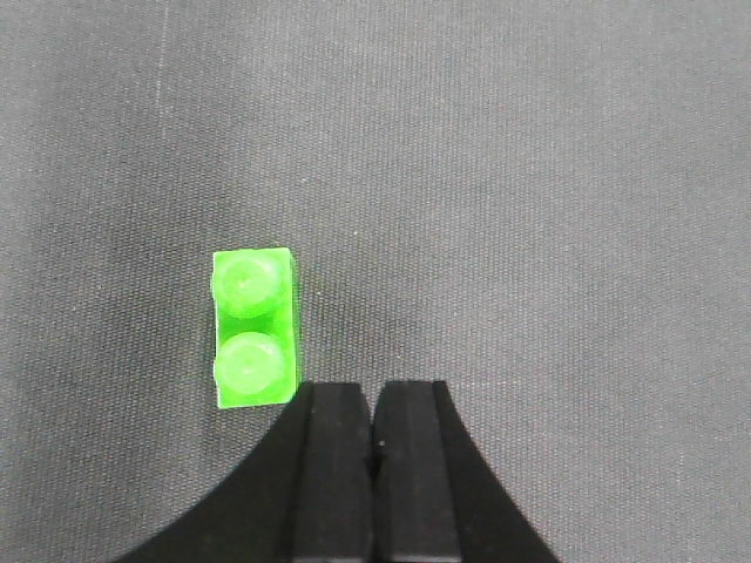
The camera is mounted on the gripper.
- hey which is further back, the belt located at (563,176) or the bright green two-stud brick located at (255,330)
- I'd go with the belt.
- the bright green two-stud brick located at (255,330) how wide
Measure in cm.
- It measures about 3.0 centimeters.
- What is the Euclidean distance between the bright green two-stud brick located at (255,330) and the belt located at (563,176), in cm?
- Somewhere around 15.9 centimeters.
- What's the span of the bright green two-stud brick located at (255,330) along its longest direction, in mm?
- It's 56 millimeters long.
